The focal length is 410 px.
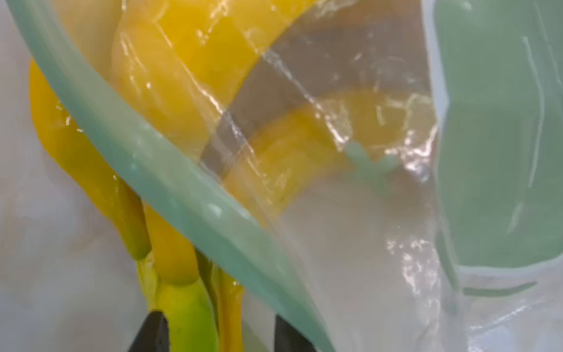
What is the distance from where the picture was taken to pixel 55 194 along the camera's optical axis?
6.18 inches

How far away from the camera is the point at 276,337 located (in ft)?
0.31

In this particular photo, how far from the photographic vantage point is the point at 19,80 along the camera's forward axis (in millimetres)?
159

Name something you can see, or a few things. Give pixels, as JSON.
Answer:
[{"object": "banana stems", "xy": [187, 336]}, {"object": "green zip strip", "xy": [130, 137]}]

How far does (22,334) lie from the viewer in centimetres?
14.8

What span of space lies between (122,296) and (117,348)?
1.6 centimetres

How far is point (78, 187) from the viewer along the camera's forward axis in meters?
0.16

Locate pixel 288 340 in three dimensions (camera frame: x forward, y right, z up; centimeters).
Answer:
(9.0, 0.1, -3.0)

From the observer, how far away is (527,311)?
198 mm

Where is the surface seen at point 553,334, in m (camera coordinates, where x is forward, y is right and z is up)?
(0.199, 0.110, -0.059)

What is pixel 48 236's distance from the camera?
15.4cm

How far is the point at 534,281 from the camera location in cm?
20.0
